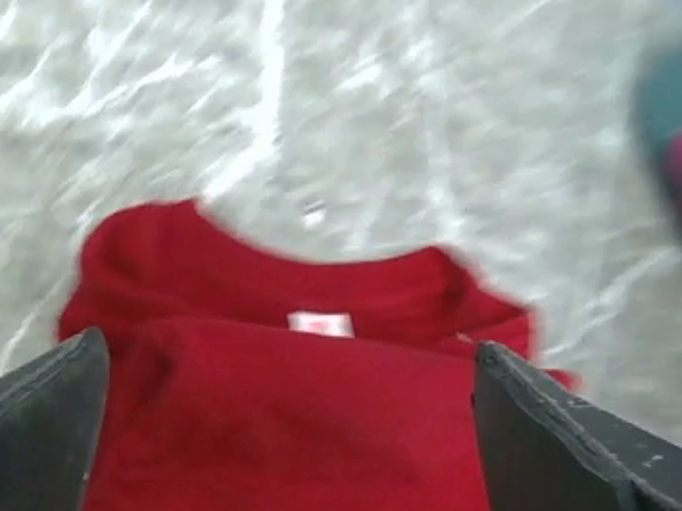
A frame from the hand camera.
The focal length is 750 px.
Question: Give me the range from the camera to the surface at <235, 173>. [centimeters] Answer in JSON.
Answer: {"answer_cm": 34.5}

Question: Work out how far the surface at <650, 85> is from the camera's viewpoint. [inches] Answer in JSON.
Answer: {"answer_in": 21.7}

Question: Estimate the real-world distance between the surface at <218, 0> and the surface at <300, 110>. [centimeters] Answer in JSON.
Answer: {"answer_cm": 6.5}

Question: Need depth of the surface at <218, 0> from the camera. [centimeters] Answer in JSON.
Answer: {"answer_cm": 36.1}

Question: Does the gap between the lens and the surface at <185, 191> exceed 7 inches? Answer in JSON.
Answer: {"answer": true}

